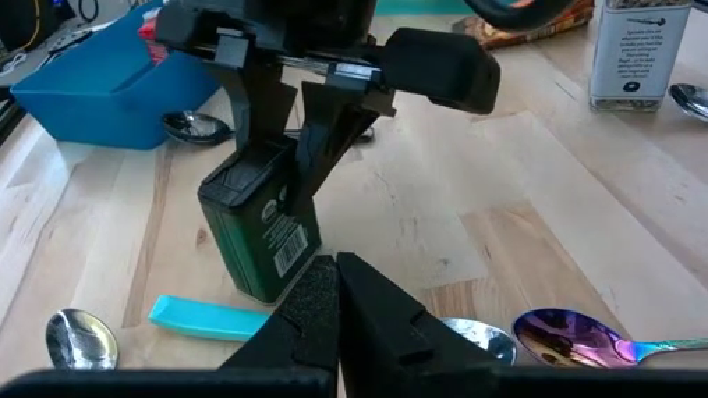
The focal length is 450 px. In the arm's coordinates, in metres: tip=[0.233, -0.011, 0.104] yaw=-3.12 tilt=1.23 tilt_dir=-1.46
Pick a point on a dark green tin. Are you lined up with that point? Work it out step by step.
Dark green tin: pixel (258, 223)
Going straight down, the gripper lands: below the picture
Gap right in the picture ≈ -0.044 m
Gap up in the picture ≈ 0.095 m
Picture right, in the arm's axes = (cos(yaw), sin(yaw)) = (cos(-3.12), sin(-3.12)) = (-1.000, -0.022)
Picture up, in the arm's axes = (-sin(yaw), cos(yaw)) = (0.022, -1.000)
Move = gap right × picture right + gap up × picture up = -0.044 × (-1.000, -0.022) + 0.095 × (0.022, -1.000) = (0.046, -0.094) m
Goal = tip + move = (0.233, -0.011) + (0.046, -0.094) = (0.279, -0.105) m
Distance to move = √(0.046² + (-0.094)²) = 0.105 m
Lined up (within 0.02 m)? 0.105 ≥ 0.02, so no
